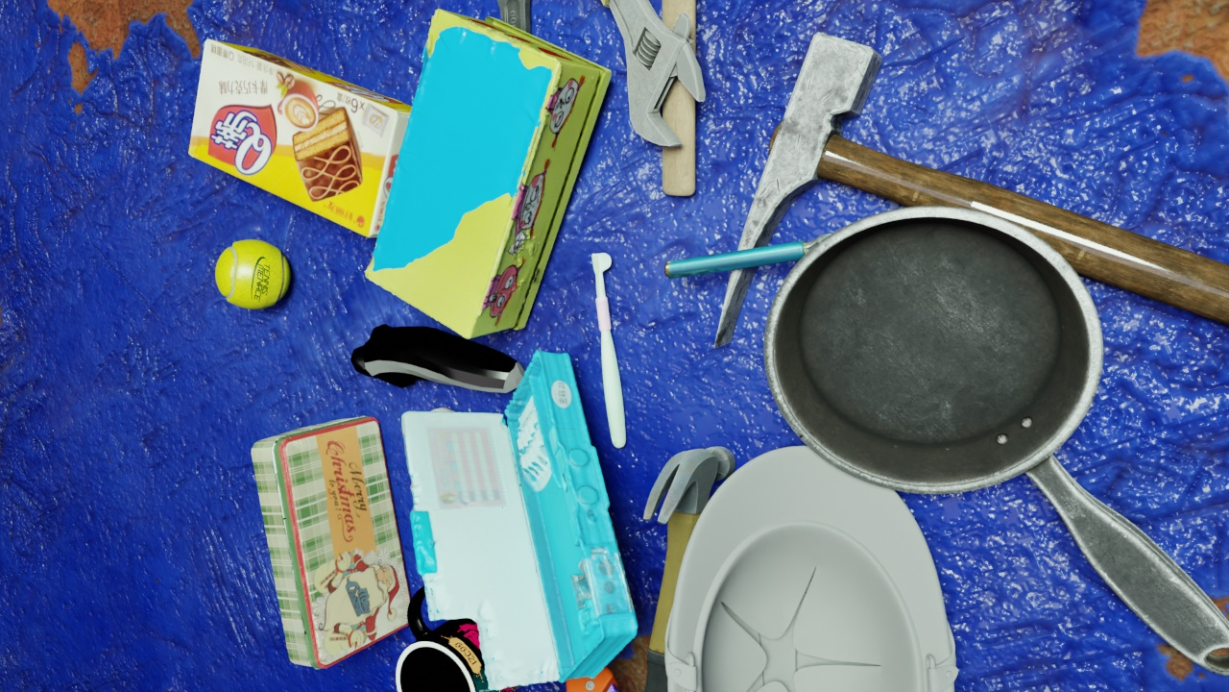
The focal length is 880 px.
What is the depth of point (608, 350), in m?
0.684
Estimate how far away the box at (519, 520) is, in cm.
62.9
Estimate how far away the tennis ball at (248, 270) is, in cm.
83.0
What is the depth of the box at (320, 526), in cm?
79.1
